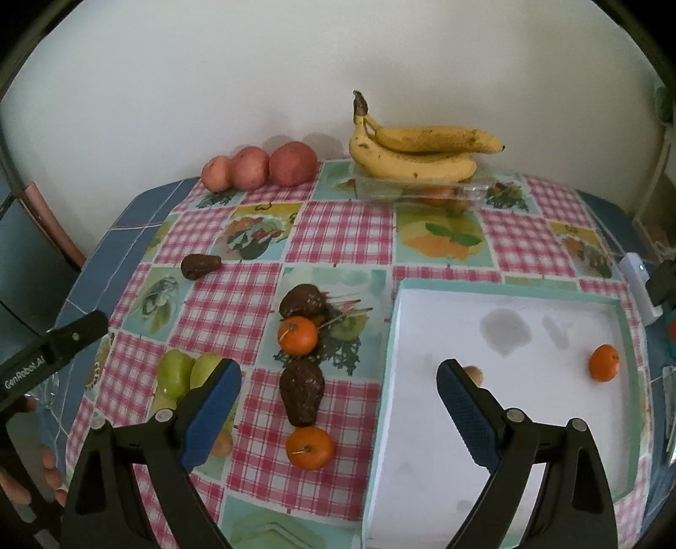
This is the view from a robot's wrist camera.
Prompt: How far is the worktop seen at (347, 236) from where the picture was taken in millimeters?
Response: 304

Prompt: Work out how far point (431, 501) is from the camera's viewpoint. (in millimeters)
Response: 143

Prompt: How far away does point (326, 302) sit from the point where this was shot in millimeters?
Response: 264

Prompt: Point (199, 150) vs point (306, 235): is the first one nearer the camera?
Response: nope

